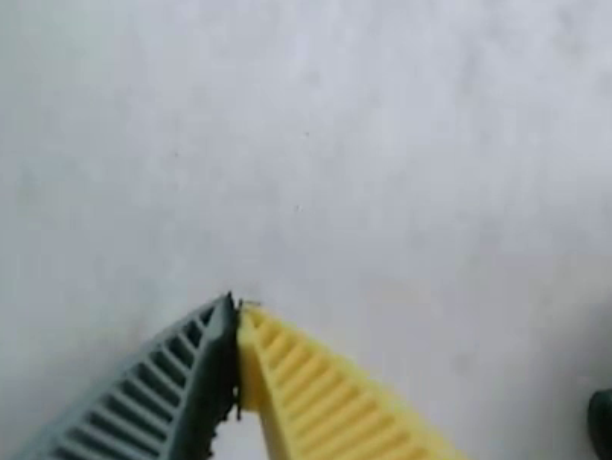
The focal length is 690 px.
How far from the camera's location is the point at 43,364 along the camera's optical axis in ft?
0.538

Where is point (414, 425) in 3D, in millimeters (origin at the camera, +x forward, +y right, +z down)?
(101, 16, 28)

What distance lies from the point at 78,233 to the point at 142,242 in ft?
0.054

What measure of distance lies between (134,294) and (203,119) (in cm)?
4.8

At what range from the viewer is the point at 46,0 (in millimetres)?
183

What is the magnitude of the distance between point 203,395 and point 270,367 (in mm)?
13

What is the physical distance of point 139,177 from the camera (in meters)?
0.173

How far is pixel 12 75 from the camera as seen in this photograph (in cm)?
17.9

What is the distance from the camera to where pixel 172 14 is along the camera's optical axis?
0.595ft

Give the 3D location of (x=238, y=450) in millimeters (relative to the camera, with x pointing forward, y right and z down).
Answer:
(157, -15, 50)

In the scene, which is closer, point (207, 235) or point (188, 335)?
point (188, 335)

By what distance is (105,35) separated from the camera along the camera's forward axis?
0.181 metres

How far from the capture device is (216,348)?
0.389 feet

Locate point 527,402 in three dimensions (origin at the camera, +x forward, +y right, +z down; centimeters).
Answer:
(15.8, 5.0, 3.9)

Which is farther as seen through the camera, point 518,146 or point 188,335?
point 518,146

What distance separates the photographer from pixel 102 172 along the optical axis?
0.173 m

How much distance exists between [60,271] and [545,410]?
0.119m

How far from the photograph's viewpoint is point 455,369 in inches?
6.32

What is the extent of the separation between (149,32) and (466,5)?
8.4cm

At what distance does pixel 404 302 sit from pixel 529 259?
0.031 metres

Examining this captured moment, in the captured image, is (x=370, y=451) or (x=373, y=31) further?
(x=373, y=31)
